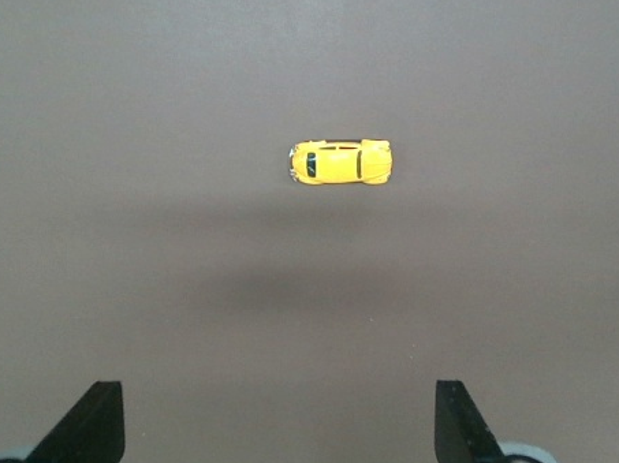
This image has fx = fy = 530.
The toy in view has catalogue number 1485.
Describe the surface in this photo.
It is a plain, smooth, grey-brown surface with some soft shadows.

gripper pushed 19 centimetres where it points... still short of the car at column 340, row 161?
yes

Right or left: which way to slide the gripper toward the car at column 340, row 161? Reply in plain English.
Confirmed: right.

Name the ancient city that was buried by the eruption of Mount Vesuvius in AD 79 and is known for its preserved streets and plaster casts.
The city was Pompeii.

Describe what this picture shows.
A small yellow toy car sits on a plain grey-brown surface, with two dark gripper fingers at the bottom edge of the view.

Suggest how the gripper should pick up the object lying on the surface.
Grip it gently across its narrow sides.

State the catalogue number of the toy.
1485

